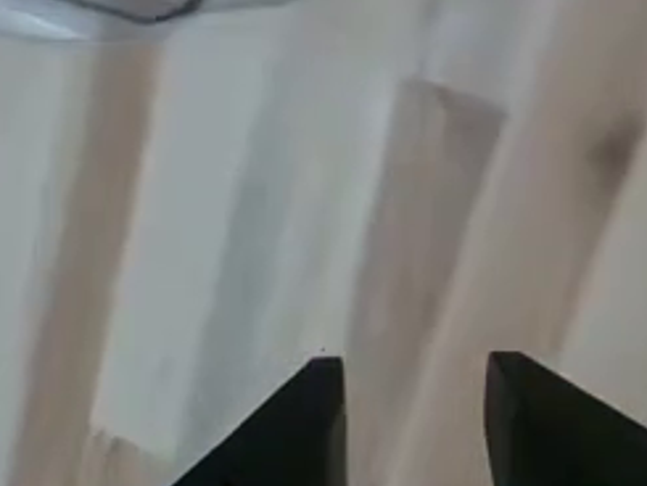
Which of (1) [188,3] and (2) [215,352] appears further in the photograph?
(2) [215,352]

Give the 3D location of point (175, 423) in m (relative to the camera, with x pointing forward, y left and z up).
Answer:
(0.360, 0.062, -0.076)

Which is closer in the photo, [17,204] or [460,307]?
[460,307]

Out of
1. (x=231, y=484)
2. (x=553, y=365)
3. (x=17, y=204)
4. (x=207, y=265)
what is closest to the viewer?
(x=231, y=484)

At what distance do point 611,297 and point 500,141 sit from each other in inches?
2.53

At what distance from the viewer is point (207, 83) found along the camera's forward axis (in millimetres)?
324

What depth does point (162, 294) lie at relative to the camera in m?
0.35

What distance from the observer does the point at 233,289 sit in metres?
0.34

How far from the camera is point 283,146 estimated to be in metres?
0.32

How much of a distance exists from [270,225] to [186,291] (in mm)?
48

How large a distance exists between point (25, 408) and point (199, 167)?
14.7 centimetres

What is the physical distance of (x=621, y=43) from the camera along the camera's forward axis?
0.884ft

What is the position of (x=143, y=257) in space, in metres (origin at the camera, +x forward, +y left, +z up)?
(0.349, 0.073, -0.006)

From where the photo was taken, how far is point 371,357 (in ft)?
1.05

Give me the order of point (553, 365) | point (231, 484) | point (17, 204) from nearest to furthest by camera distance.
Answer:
point (231, 484)
point (553, 365)
point (17, 204)

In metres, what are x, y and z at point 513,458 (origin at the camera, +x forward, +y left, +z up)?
(0.091, -0.020, -0.023)

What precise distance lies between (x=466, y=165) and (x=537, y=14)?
0.179 feet

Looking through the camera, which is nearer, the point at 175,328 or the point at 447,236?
the point at 447,236

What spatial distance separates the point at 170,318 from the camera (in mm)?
350

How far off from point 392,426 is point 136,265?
122 millimetres

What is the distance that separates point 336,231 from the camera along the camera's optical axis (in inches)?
12.46

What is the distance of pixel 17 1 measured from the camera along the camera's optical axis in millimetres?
229

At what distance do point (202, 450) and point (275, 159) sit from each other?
0.13 metres
